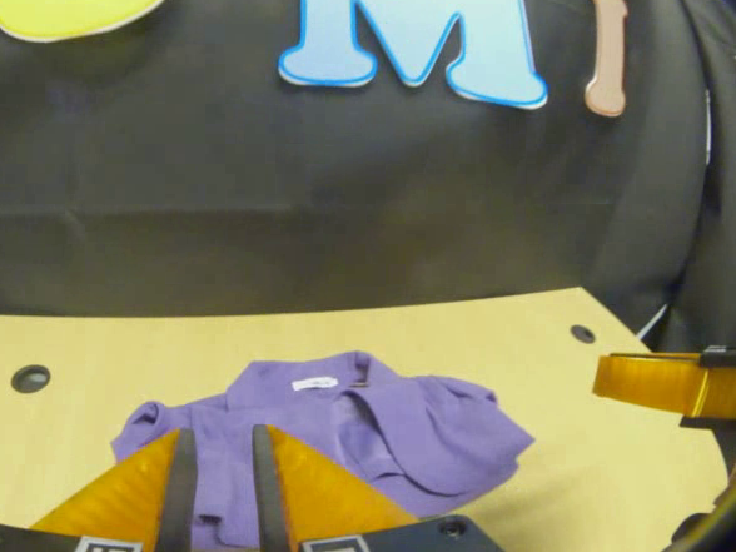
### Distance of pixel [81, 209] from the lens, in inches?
17.5 in

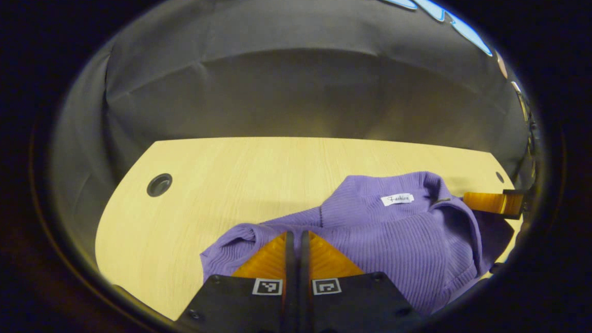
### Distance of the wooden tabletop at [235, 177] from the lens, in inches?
9.2 in

